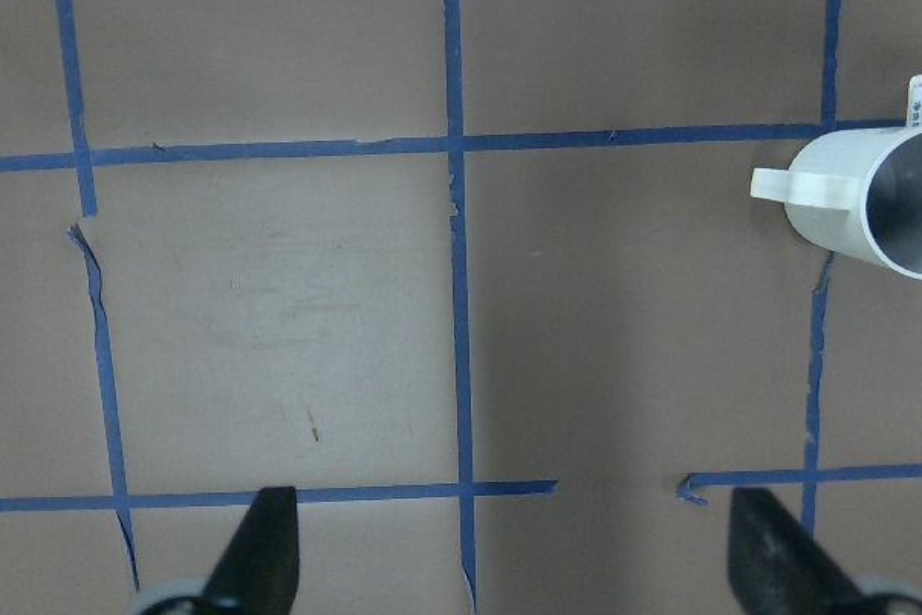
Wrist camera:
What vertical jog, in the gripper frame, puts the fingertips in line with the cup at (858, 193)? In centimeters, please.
Up by 6 centimeters.

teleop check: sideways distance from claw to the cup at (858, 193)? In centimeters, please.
Right by 20 centimeters.

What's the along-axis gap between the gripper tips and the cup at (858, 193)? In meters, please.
Approx. 0.21 meters.

